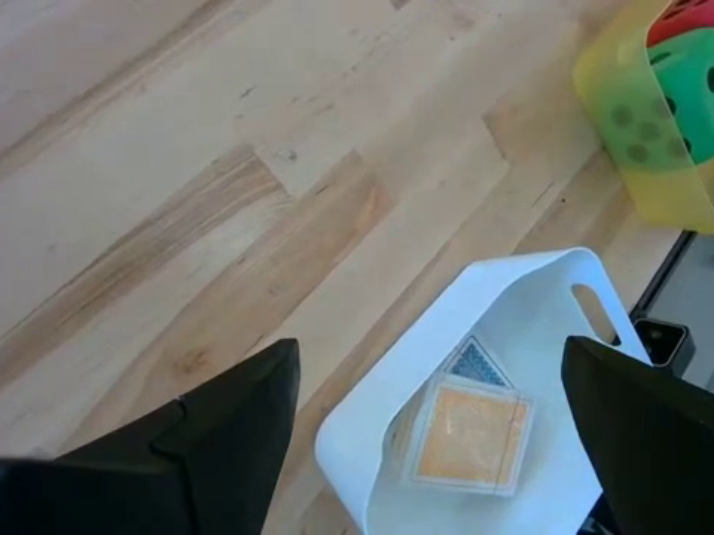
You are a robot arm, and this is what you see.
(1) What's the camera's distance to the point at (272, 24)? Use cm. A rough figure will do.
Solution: About 26 centimeters
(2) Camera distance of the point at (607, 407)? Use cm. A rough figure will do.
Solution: About 8 centimeters
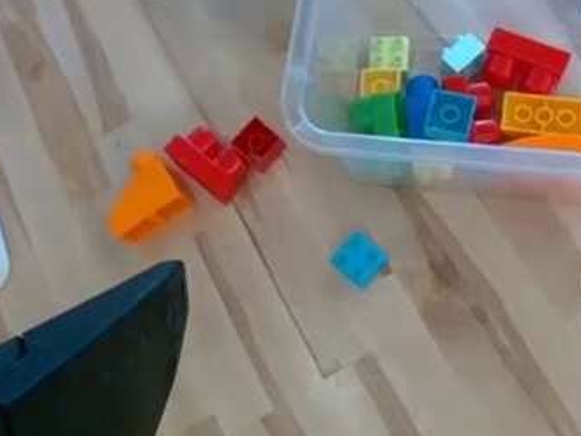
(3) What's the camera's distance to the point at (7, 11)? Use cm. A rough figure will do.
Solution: About 60 centimeters
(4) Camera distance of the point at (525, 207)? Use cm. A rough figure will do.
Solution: About 44 centimeters
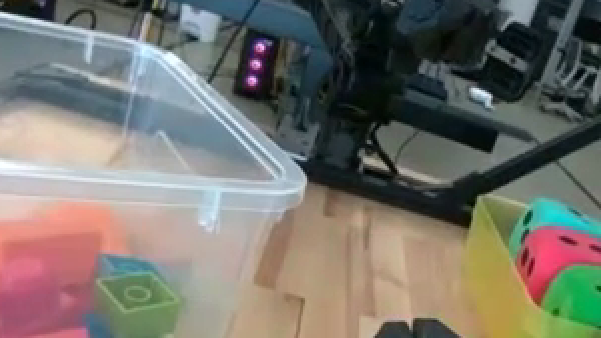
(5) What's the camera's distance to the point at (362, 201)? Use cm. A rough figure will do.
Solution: About 74 centimeters
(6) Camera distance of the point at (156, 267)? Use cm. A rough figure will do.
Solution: About 26 centimeters
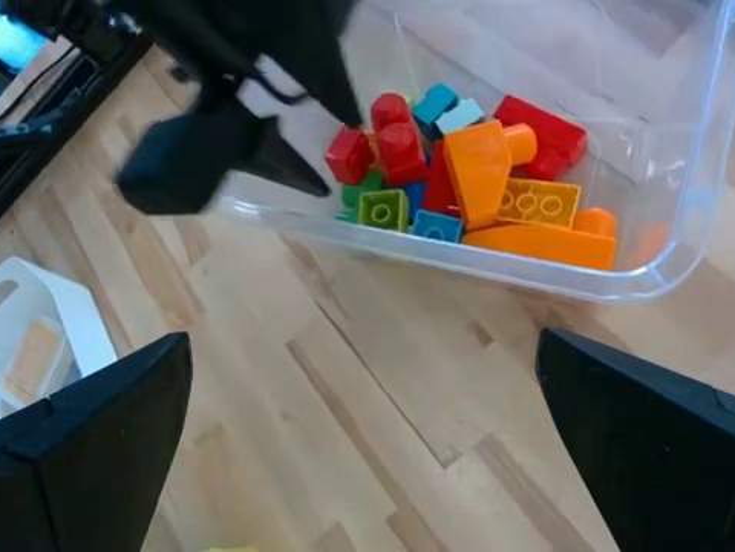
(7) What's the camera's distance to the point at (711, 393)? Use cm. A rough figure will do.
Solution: About 8 centimeters
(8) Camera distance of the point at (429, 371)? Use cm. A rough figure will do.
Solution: About 37 centimeters
